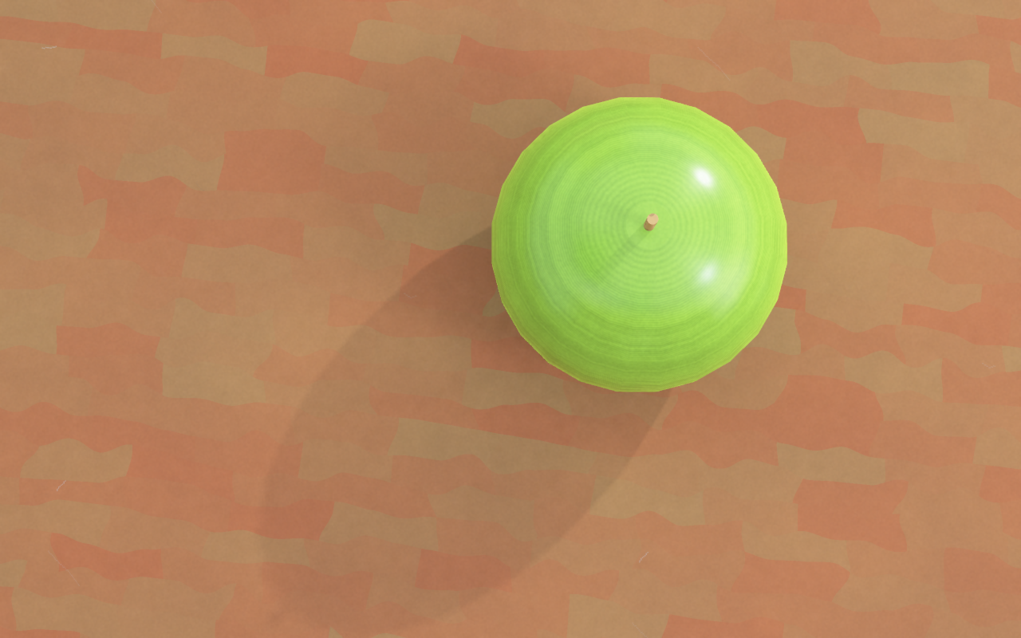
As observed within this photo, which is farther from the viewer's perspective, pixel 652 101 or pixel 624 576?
pixel 624 576

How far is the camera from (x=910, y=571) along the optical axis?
436 millimetres

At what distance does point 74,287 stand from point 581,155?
0.149m

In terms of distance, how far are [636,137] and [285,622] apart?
0.159 m

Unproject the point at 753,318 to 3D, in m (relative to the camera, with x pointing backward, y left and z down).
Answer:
(-0.392, -0.058, 0.000)

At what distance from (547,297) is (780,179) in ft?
0.306

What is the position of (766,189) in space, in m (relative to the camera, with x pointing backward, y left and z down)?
(-0.392, -0.061, -0.031)

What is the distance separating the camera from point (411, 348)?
1.448 ft

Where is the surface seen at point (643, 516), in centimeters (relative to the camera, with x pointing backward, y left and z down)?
(-43.7, -3.5, 5.2)

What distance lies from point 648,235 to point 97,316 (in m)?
0.157

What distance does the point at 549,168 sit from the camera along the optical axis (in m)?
0.387

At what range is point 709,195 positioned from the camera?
0.379m

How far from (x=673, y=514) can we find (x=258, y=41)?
16.9 cm

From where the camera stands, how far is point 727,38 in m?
0.448

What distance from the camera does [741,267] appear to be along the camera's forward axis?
0.382 meters

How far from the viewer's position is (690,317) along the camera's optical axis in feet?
1.248

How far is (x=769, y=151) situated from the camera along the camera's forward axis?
446mm

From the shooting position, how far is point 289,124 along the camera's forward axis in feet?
1.465

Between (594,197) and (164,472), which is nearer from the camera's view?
(594,197)

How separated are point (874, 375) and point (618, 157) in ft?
0.351
